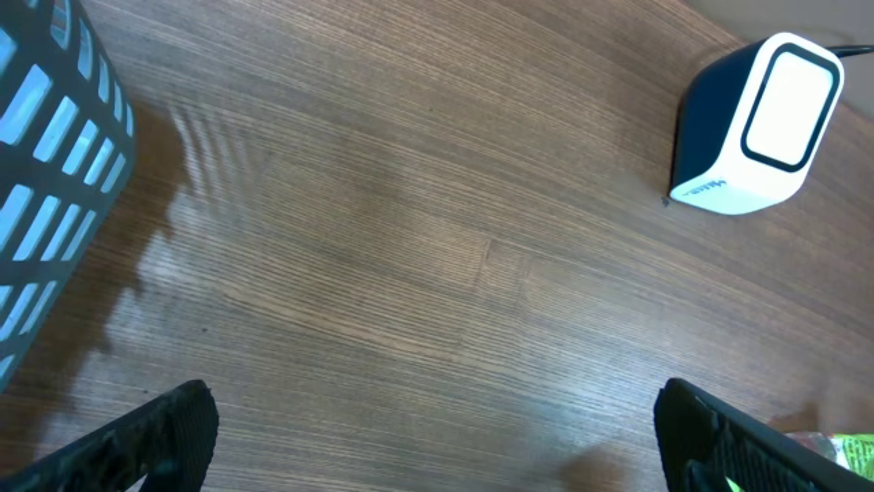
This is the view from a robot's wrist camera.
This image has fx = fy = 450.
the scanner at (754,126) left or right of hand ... right
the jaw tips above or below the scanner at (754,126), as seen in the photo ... below
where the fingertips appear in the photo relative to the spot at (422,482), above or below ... above
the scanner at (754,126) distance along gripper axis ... 26.6cm
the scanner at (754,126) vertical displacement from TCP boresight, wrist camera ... up: 0.9cm
